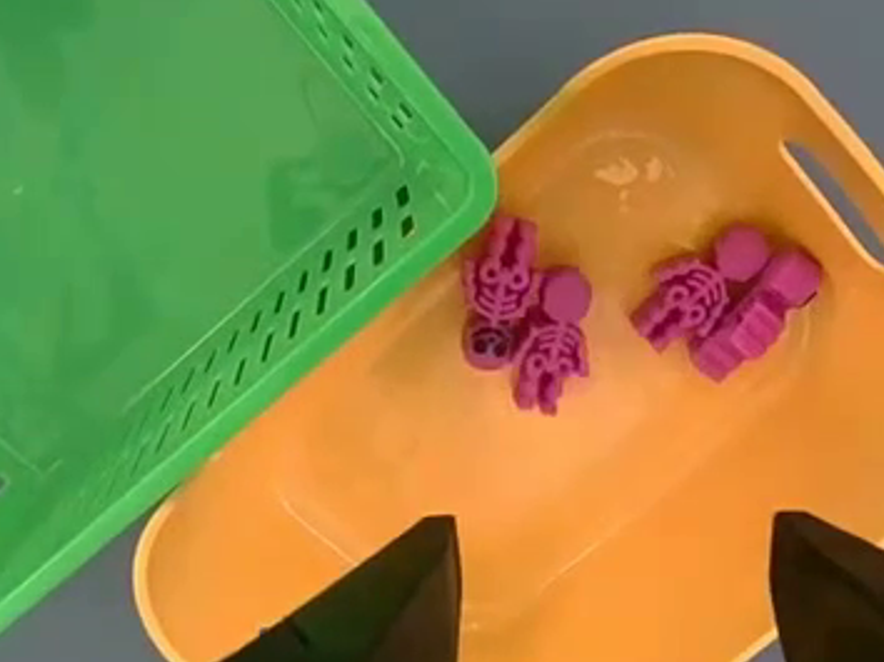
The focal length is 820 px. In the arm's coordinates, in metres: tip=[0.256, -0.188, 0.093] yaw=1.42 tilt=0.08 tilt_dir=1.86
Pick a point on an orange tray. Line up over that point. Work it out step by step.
Orange tray: at (615, 500)
Where the gripper would land: (552, 384)
Offset right in the picture ≈ 0.018 m
Offset up in the picture ≈ -0.035 m
Picture right, in the arm's axes = (cos(yaw), sin(yaw)) = (cos(1.42), sin(1.42)) = (0.150, 0.989)
Picture up, in the arm's axes = (-sin(yaw), cos(yaw)) = (-0.989, 0.150)
Move = offset right × picture right + offset up × picture up = 0.018 × (0.150, 0.989) + (-0.035) × (-0.989, 0.150) = (0.037, 0.013) m
Goal = tip + move = (0.256, -0.188) + (0.037, 0.013) = (0.293, -0.175) m
Length of the move = √(0.037² + 0.013²) = 0.039 m
Lined up before moving (within 0.02 m)? 0.039 ≥ 0.02, so no
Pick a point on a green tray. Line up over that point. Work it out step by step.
Green tray: at (103, 181)
Where the gripper would land: (552, 384)
Offset right in the picture ≈ -0.098 m
Offset up in the picture ≈ 0.046 m
Picture right, in the arm's axes = (cos(yaw), sin(yaw)) = (cos(1.42), sin(1.42)) = (0.150, 0.989)
Picture up, in the arm's axes = (-sin(yaw), cos(yaw)) = (-0.989, 0.150)
Move = offset right × picture right + offset up × picture up = -0.098 × (0.150, 0.989) + 0.046 × (-0.989, 0.150) = (-0.060, -0.090) m
Goal = tip + move = (0.256, -0.188) + (-0.060, -0.090) = (0.196, -0.278) m
Length of the move = √((-0.060)² + (-0.090)²) = 0.108 m
Lined up before moving (within 0.02 m)? 0.108 ≥ 0.02, so no
